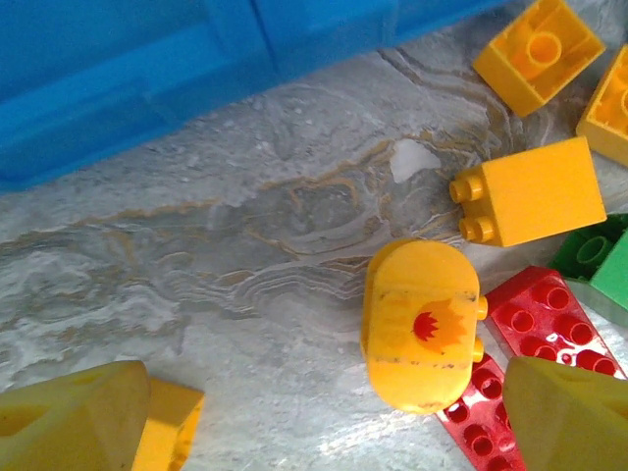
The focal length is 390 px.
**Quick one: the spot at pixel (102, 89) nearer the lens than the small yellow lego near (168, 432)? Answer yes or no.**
Yes.

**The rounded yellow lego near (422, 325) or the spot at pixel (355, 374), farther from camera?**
The spot at pixel (355, 374).

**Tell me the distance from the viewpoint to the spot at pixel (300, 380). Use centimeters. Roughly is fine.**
17 cm.

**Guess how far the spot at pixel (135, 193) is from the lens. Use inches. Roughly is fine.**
7 in.

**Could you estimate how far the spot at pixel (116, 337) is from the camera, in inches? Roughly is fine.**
7 in.

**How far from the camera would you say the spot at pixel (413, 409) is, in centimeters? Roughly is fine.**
14 cm.

